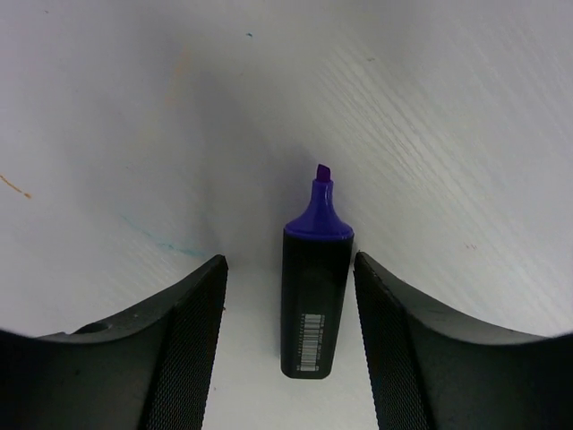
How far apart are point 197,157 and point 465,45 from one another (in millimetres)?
105

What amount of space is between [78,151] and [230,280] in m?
0.080

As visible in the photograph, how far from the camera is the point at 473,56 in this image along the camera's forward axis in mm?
124

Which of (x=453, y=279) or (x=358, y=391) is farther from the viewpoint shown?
(x=358, y=391)

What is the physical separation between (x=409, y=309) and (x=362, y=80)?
82 mm

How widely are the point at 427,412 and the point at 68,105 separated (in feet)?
0.487

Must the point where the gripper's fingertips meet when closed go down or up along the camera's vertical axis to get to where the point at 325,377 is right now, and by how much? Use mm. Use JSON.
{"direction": "down", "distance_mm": 56}

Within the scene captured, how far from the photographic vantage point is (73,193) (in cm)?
14.0

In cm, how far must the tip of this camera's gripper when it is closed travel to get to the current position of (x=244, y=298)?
2.8

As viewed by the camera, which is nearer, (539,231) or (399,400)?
(399,400)

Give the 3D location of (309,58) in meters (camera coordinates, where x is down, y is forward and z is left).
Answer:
(-0.056, 0.124, -0.006)

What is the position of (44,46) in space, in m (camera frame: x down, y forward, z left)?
(-0.060, 0.122, 0.087)

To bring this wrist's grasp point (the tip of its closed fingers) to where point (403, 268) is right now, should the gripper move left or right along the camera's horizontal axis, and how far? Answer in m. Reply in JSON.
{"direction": "right", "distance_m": 0.051}

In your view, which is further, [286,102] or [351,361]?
[351,361]

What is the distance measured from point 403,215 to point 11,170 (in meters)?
0.158

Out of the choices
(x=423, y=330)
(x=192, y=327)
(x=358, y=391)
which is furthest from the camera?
(x=358, y=391)

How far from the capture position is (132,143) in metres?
0.134

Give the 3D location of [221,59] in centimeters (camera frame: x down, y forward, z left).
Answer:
(-5.6, 12.4, 2.5)

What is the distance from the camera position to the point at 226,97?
0.128 meters

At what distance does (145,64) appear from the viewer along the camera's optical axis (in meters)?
0.124

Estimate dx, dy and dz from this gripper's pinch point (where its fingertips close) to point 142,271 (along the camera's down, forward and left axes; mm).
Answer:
(6, 4, 63)

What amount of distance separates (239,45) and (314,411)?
17.5 centimetres

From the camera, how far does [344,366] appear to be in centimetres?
17.2

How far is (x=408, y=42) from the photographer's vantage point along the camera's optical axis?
122 mm

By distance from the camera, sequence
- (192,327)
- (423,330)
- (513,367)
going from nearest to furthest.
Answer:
1. (513,367)
2. (423,330)
3. (192,327)

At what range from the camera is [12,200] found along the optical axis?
141 mm

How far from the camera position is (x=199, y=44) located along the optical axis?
0.122 m
